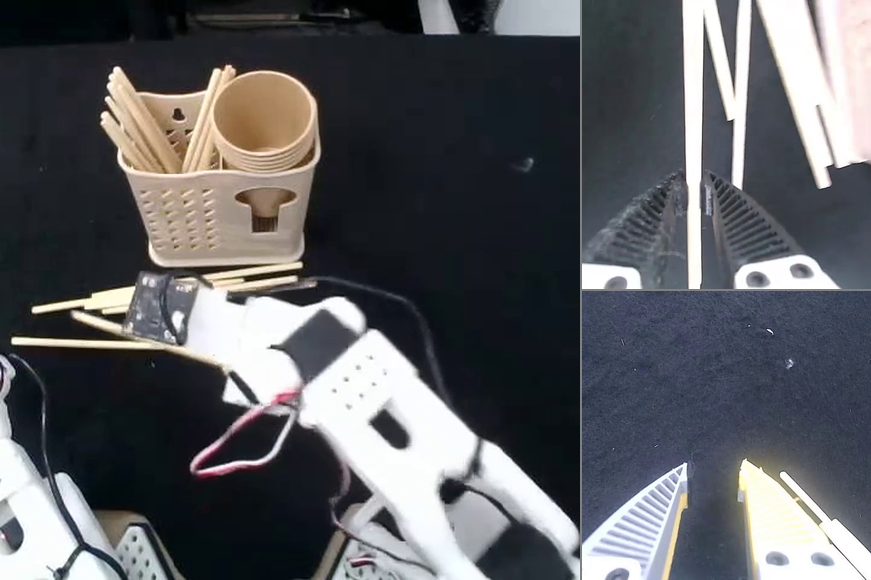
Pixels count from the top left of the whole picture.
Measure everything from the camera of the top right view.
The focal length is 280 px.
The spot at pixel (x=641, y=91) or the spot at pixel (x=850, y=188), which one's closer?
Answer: The spot at pixel (x=641, y=91), it seems.
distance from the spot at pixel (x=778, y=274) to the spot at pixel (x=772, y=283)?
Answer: roughly 0.4 cm
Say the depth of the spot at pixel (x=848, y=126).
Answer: Roughly 22.4 cm from the viewpoint.
